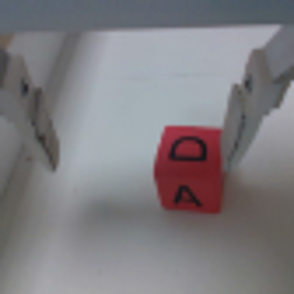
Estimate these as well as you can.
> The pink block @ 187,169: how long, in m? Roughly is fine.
Approximately 0.04m
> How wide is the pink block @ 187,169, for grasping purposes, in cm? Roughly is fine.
Approximately 3cm
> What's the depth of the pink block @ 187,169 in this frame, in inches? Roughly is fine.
Approximately 7in
